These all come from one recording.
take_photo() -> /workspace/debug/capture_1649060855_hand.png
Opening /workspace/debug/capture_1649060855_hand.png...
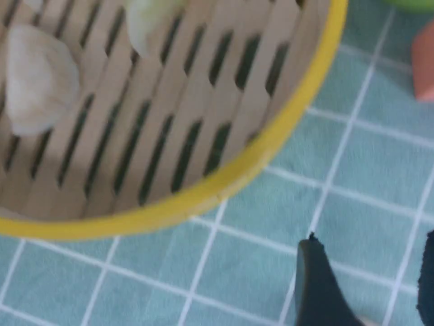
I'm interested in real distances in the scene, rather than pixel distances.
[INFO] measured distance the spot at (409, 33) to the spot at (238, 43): 92 millimetres
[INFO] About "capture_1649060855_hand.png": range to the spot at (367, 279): 203 millimetres
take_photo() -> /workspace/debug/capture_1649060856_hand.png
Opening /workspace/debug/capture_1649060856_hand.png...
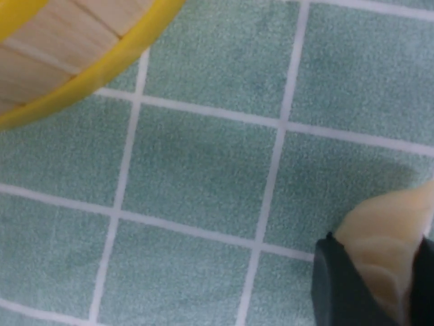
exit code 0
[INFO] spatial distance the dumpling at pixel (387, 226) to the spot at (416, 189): 19 millimetres
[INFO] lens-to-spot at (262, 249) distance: 129 millimetres
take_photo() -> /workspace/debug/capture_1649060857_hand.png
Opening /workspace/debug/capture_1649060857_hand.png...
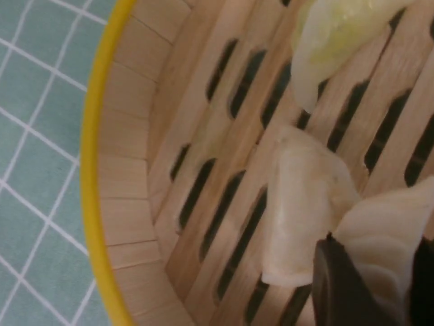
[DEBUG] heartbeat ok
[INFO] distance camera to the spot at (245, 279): 167 millimetres
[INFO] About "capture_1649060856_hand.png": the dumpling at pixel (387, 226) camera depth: 109 millimetres
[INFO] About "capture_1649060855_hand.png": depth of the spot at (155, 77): 208 millimetres
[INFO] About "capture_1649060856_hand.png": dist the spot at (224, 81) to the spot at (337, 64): 35 millimetres
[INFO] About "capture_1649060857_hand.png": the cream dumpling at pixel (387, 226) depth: 107 millimetres
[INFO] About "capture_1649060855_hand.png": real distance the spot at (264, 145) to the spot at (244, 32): 85 millimetres
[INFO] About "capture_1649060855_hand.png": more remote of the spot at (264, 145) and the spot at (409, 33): the spot at (409, 33)
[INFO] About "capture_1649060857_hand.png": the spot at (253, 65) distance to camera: 177 millimetres
